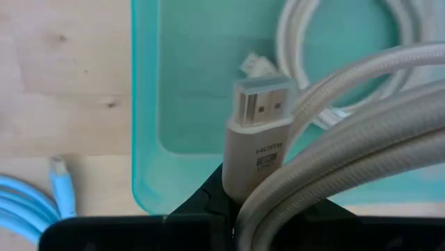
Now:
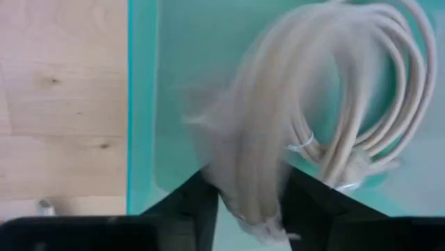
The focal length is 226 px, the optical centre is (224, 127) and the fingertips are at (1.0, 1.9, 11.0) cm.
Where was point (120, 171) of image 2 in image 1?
[126, 131]
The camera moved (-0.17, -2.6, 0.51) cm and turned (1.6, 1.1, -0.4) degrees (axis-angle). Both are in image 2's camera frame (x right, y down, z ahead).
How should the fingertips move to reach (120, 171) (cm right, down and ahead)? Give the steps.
Match in image 1: (126, 131)
Lens distortion: small
With the camera's turn undone = (126, 131) rotated by (-1.6, -1.1, 0.4) degrees = (121, 137)
Disparity in y = 137 - 171 = -34 px
Pixels from centre = 137 - 127 = 10 px
Depth = (focal length * move down - pixels from centre * move ahead) / disparity = (226 * (-2.6) - 10 * 0.51) / (-34) = (-587.6 - 5.1) / (-34) = -592.7 / (-34) = 17.4 cm
Right of the camera = (x - centre x) * depth / focal length = (120 - 224) * 17.4 / 226 = -8.0 cm
Down from the camera = (y - centre y) * depth / focal length = (171 - 127) * 17.4 / 226 = 3.4 cm
From the fingertips = (right, down, depth) - fingertips = (-8.0, 3.4, 17.4) - (1.0, 1.9, 11.0) = (-9.0, 1.5, 6.4) cm
Between the fingers? no
